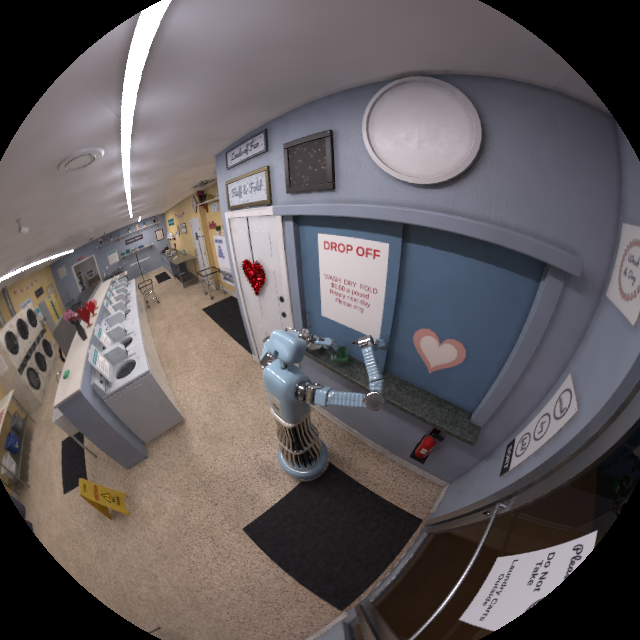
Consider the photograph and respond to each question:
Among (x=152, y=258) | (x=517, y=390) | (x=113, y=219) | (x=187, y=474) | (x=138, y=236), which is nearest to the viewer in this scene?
(x=517, y=390)

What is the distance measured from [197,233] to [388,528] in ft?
23.09

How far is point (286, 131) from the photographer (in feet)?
3.35

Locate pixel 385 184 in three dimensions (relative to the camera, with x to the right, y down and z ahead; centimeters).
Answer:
(31.0, -64.1, 84.6)

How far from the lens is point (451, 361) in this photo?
105.7 centimetres

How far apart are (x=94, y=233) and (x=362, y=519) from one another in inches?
364.17

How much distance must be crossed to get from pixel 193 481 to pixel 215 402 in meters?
1.11

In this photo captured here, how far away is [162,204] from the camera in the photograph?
14.810 ft

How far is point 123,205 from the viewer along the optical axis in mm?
2341

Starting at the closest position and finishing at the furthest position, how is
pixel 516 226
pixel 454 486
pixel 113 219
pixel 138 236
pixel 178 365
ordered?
pixel 516 226 → pixel 454 486 → pixel 178 365 → pixel 113 219 → pixel 138 236

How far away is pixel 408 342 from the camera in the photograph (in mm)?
1231

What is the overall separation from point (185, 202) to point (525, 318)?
7.55 m

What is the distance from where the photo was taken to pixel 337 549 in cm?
104.0

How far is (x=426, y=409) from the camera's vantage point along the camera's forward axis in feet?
3.78

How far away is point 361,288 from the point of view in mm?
1274

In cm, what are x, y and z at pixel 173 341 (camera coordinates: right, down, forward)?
(-292.2, 42.9, 359.4)

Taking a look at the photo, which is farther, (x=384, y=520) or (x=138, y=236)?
(x=138, y=236)

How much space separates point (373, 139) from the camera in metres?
0.73

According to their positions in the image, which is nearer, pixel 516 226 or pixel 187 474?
pixel 516 226

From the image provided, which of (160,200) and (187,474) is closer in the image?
(187,474)

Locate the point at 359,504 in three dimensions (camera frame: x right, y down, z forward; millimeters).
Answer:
(353, 1648, 1404)

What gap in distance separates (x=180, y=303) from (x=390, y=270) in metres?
5.79

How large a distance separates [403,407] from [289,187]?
62.29 inches
